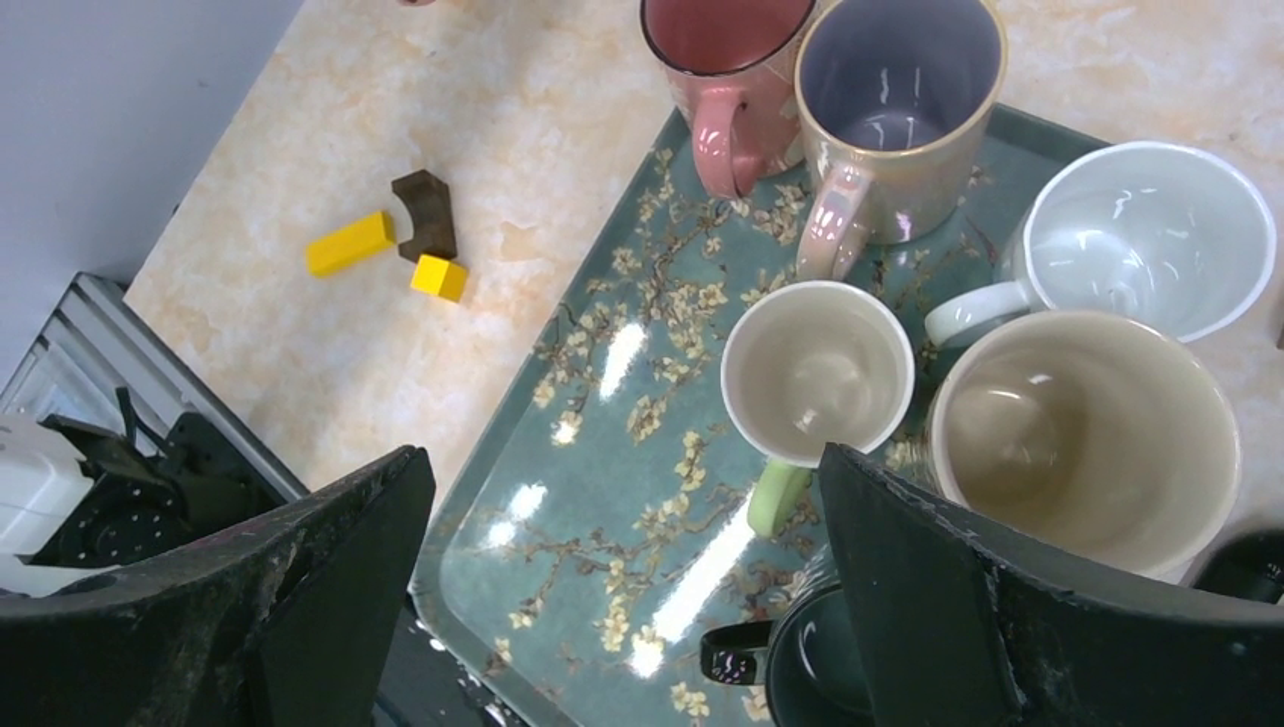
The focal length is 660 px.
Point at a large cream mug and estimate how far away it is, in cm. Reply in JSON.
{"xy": [1084, 432], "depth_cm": 30.4}
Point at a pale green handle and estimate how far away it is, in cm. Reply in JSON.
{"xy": [782, 483], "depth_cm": 29.1}
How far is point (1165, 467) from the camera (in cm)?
23.6
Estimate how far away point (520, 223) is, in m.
0.468
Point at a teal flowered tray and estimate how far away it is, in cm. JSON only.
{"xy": [591, 559], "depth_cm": 40.8}
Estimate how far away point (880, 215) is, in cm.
33.2
